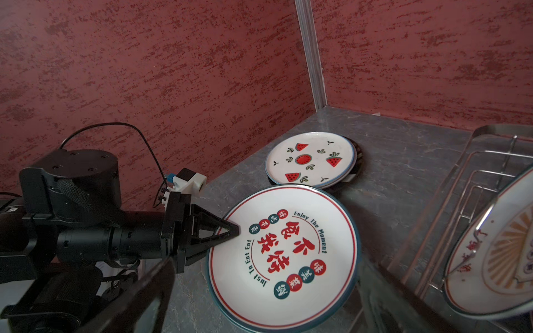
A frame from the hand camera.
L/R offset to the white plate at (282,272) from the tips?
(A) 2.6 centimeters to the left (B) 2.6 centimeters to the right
(B)
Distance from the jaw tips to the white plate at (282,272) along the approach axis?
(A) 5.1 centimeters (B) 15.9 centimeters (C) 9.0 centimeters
(C)
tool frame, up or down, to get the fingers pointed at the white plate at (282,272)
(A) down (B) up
(A)
